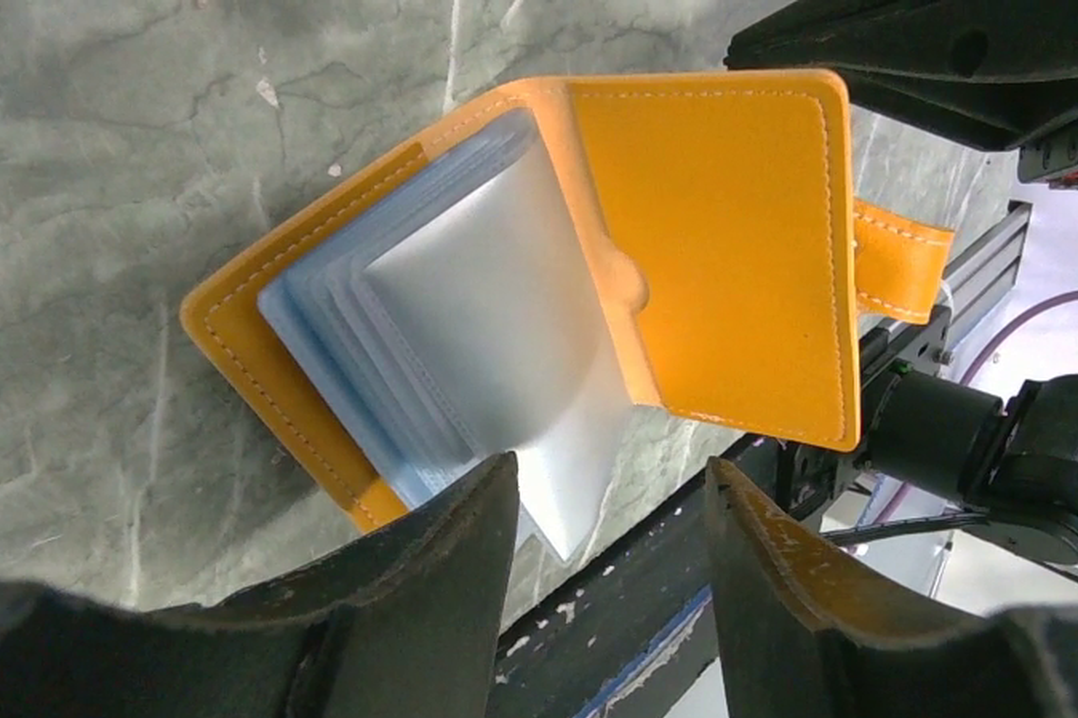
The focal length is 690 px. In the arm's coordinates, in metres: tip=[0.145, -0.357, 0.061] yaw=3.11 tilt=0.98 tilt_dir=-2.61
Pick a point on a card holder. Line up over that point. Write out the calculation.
Card holder: pixel (698, 159)
Spot straight below the gripper: (532, 434)
Gap right in the image ~ 0.026 m
Gap up in the image ~ 0.063 m
Image right, in the arm's axes = (cos(yaw), sin(yaw)) = (cos(3.11), sin(3.11)) = (-1.000, 0.032)
Image up, in the arm's axes = (-sin(yaw), cos(yaw)) = (-0.032, -1.000)
Move = gap right * image right + gap up * image up = 0.026 * (-1.000, 0.032) + 0.063 * (-0.032, -1.000) = (-0.028, -0.062) m
Target = tip + move = (0.145, -0.357) + (-0.028, -0.062) = (0.117, -0.419) m
Length of the move = sqrt((-0.028)**2 + (-0.062)**2) = 0.068 m
Lined up to begin with (within 0.02 m)? 0.068 >= 0.02, so no
